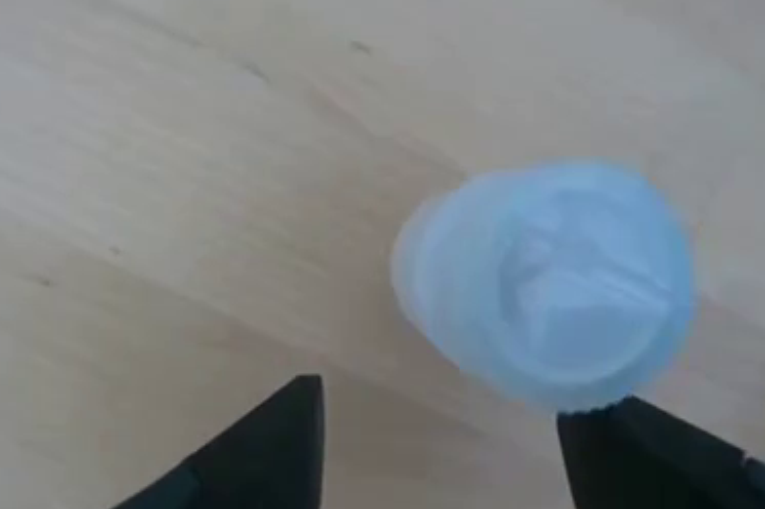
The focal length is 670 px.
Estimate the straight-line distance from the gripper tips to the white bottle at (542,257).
3.5 centimeters
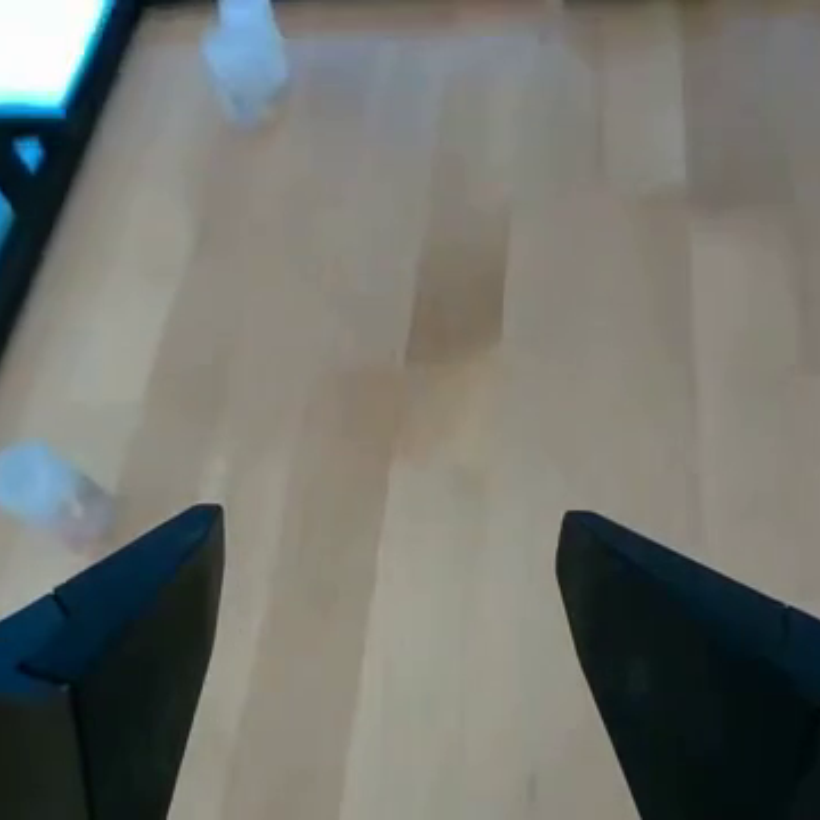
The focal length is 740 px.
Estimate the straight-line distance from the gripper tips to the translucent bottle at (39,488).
26.1 centimeters
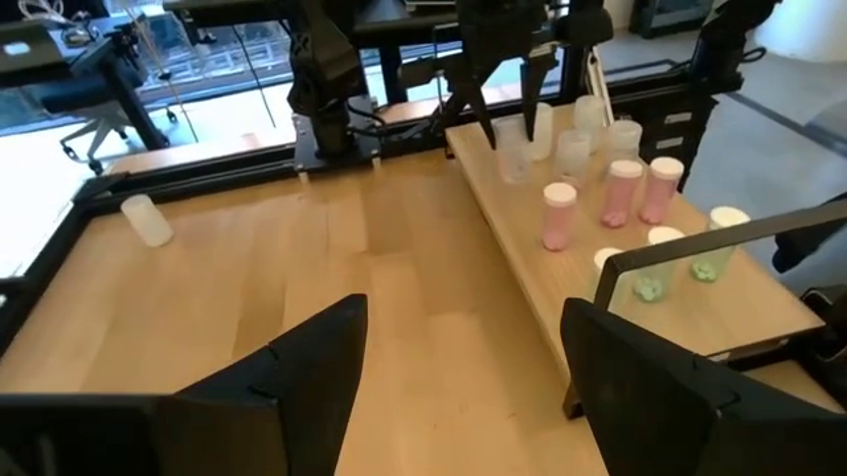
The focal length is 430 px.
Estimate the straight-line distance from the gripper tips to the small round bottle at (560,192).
28.7 centimeters
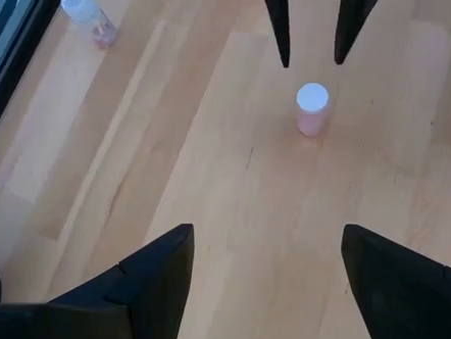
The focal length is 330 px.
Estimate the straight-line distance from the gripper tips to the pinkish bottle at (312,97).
20.6 centimeters
